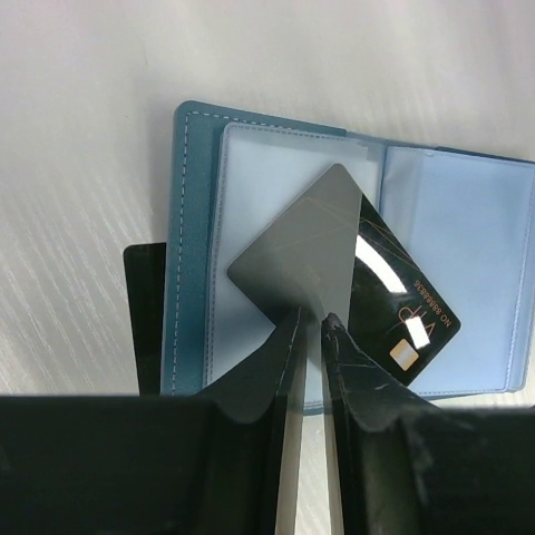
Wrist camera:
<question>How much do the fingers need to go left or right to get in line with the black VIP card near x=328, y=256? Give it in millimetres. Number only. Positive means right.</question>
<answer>6</answer>
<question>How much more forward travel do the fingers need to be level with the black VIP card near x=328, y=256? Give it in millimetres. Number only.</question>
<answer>20</answer>
